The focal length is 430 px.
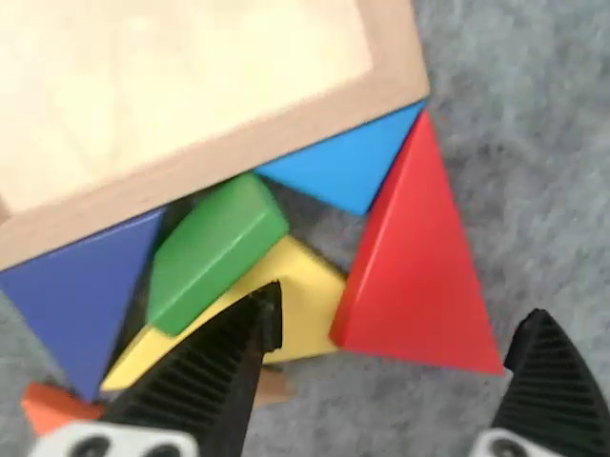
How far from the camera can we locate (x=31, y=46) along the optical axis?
0.323ft

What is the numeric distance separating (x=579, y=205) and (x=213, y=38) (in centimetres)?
12.7

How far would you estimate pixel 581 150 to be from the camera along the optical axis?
0.14 meters

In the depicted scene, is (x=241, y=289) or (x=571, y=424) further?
(x=241, y=289)

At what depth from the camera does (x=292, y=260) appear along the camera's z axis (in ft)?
0.42

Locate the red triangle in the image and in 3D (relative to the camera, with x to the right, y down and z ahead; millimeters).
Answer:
(415, 258), at (32, 10, 122)

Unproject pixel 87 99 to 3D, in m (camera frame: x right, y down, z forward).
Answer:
(-0.051, -0.030, 0.104)

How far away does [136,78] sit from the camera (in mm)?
102

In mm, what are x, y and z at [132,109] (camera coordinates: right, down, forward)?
(-40, -28, 105)

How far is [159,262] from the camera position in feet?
0.39

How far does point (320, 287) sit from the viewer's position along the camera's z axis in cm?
13.3

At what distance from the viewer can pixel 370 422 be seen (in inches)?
6.50

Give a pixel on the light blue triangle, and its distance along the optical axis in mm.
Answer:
(345, 168), 118 mm

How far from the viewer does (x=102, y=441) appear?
73 millimetres

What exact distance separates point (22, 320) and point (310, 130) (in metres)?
0.10

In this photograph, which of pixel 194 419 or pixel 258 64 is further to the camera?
pixel 258 64

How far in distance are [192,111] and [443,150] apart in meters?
0.07

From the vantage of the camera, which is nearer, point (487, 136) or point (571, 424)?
point (571, 424)

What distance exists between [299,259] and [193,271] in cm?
4.0
